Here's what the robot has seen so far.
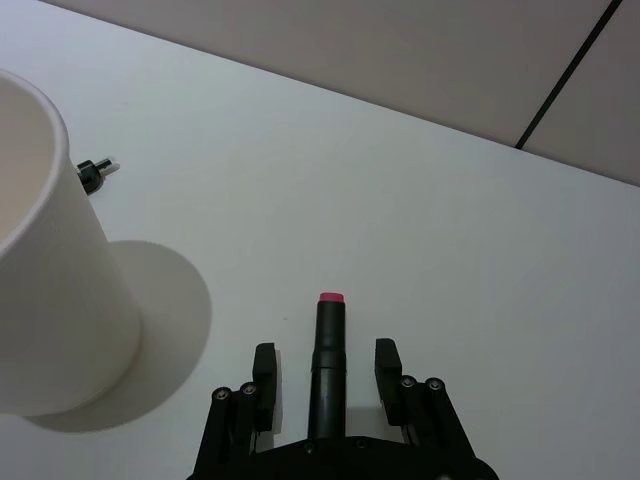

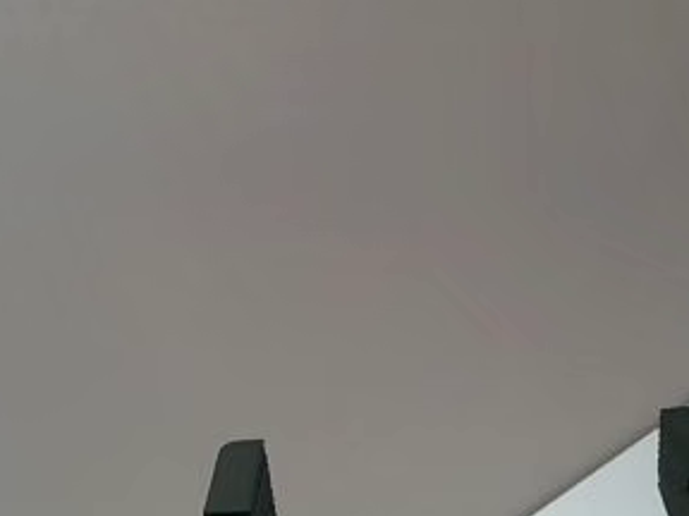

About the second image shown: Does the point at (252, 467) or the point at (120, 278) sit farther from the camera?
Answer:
The point at (120, 278)
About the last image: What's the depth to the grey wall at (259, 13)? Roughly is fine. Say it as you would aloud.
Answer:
Thirty-two centimetres
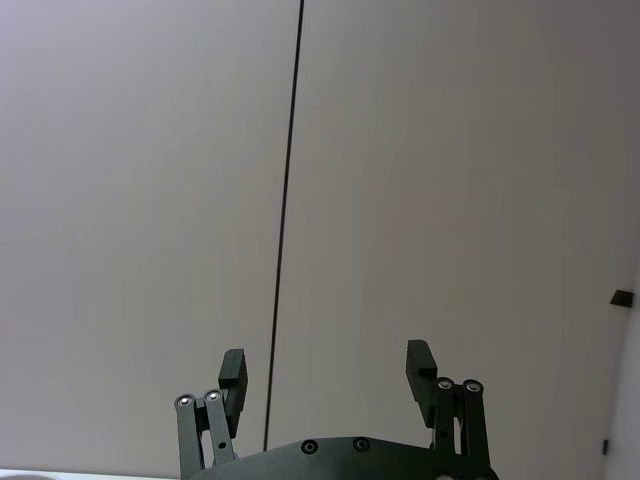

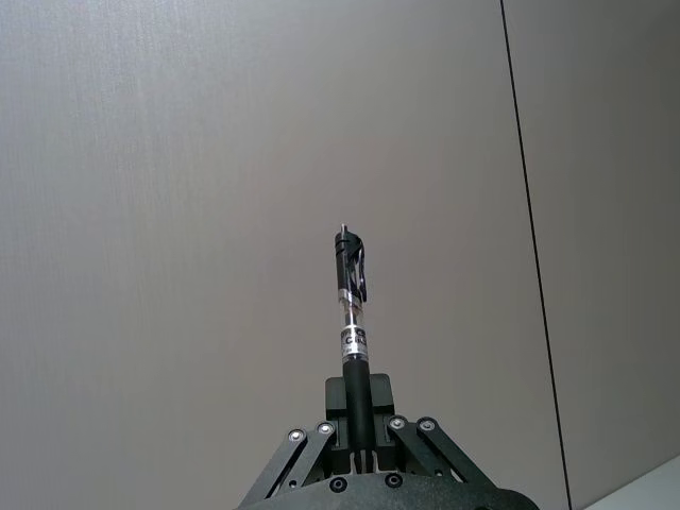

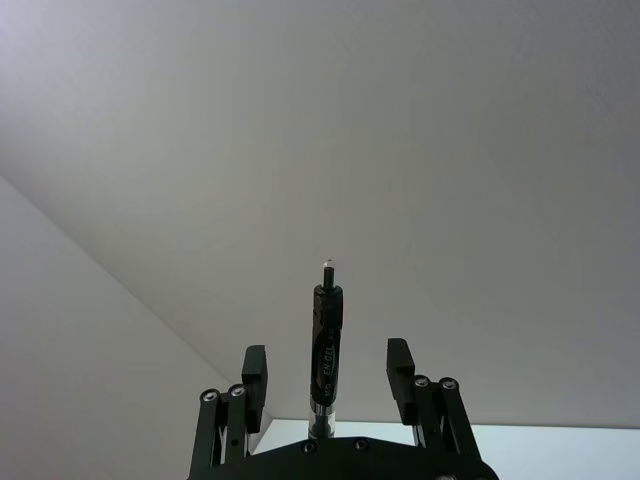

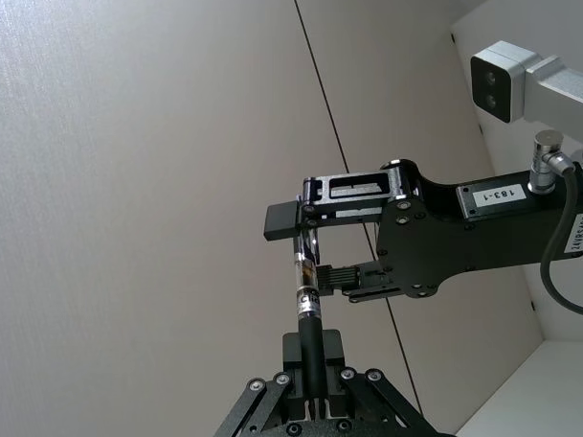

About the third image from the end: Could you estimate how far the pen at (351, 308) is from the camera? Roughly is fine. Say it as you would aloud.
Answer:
Seventeen centimetres
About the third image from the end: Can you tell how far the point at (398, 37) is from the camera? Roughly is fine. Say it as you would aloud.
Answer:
Forty-three centimetres
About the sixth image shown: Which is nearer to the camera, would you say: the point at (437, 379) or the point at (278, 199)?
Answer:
The point at (278, 199)
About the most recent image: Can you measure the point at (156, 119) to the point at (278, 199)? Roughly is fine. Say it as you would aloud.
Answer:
Sixteen centimetres
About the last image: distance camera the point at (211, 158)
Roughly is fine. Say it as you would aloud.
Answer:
Forty-two centimetres
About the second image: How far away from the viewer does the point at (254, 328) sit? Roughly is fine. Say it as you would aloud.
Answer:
Thirty-five centimetres
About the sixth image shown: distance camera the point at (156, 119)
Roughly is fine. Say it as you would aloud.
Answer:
Thirty-nine centimetres
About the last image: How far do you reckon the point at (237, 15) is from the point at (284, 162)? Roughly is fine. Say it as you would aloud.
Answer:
Twenty centimetres
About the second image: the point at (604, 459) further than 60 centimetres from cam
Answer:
No
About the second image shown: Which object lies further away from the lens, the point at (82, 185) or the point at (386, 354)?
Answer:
The point at (386, 354)
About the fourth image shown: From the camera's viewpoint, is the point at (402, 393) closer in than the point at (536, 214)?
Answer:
Yes
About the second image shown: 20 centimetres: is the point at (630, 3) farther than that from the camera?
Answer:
Yes
